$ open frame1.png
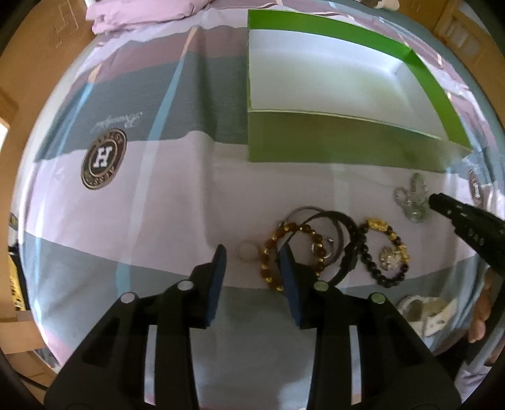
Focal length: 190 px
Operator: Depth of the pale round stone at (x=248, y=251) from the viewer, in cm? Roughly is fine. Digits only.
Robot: 16
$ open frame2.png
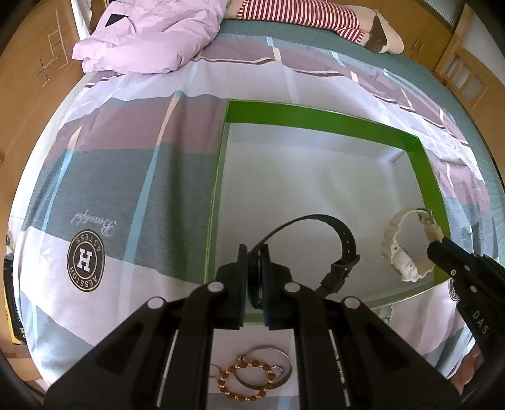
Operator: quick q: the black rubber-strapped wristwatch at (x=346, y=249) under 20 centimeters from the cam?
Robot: yes
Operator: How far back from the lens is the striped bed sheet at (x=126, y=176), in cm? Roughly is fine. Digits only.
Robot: 22
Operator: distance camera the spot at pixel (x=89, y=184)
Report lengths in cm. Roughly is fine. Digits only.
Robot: 21
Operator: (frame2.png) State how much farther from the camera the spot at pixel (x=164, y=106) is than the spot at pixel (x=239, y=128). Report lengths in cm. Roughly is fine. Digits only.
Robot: 5
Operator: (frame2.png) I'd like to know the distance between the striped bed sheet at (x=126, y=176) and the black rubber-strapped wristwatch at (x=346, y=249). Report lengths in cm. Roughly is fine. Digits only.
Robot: 26
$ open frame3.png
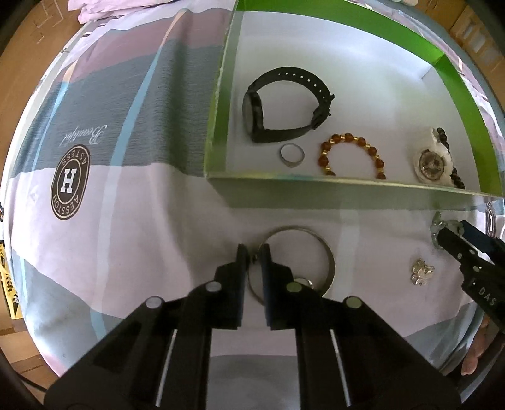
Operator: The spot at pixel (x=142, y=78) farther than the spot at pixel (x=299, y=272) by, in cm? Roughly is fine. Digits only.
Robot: 3
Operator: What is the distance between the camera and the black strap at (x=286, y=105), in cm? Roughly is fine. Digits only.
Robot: 15
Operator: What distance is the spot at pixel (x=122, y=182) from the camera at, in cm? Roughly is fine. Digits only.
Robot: 13
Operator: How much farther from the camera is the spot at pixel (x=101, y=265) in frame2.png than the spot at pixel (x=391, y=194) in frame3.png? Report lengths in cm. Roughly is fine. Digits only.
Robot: 10
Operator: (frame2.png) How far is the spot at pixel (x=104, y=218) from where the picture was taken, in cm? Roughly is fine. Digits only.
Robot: 20
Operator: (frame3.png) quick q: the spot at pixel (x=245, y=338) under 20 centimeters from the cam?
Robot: yes
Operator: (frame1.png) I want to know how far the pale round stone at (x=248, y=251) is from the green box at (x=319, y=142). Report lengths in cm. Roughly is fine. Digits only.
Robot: 11
